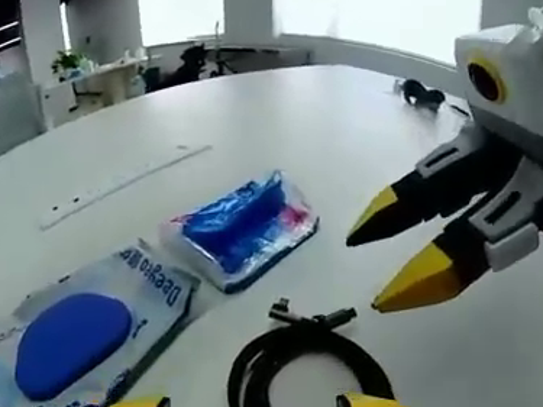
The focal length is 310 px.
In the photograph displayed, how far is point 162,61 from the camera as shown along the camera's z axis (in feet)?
8.23

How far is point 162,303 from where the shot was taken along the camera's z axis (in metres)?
0.21

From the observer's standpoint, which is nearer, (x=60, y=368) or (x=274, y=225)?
(x=60, y=368)

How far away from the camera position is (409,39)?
1914 millimetres

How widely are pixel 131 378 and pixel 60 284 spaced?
0.388 ft

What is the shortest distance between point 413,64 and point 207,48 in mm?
1779

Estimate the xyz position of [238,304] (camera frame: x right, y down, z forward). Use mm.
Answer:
(-26, 79, 229)

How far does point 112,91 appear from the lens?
11.091ft

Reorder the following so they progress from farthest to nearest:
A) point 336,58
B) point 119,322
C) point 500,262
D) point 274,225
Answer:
point 336,58, point 274,225, point 119,322, point 500,262

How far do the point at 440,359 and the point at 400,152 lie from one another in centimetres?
40.8

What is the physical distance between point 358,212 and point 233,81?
87.0 centimetres

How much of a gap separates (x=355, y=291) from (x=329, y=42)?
2.49m

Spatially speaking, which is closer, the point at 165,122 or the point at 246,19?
the point at 165,122

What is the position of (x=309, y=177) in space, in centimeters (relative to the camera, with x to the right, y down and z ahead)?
(5.1, -3.6, 41.3)

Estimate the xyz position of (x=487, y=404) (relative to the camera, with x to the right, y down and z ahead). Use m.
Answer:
(0.168, 0.134, 0.149)

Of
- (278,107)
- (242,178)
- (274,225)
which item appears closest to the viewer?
(274,225)

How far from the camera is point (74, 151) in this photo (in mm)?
537

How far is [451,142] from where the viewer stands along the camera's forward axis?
0.610 ft

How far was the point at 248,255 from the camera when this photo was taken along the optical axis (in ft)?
0.86

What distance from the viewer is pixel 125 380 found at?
0.16 metres

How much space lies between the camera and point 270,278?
25.4 cm

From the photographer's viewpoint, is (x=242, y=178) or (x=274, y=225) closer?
(x=274, y=225)

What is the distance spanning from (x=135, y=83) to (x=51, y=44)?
3.40 metres
